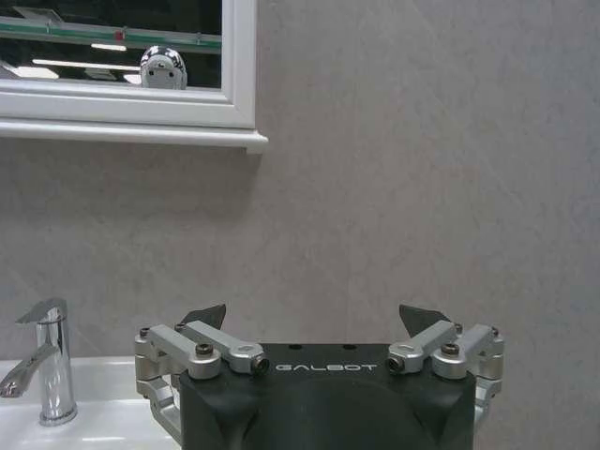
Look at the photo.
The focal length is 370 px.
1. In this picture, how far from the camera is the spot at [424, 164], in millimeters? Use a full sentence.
Relative to the camera, the spot at [424, 164] sits at a depth of 670 mm.
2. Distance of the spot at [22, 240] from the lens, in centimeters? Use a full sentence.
Relative to the camera, the spot at [22, 240] sits at a depth of 59.0 cm.
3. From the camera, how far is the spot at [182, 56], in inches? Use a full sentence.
The spot at [182, 56] appears at a camera distance of 21.6 in.
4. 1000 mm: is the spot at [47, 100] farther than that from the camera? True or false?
False
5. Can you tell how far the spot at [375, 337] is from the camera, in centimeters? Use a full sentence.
Relative to the camera, the spot at [375, 337] sits at a depth of 69.3 cm.
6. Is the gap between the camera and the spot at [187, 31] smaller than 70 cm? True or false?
True
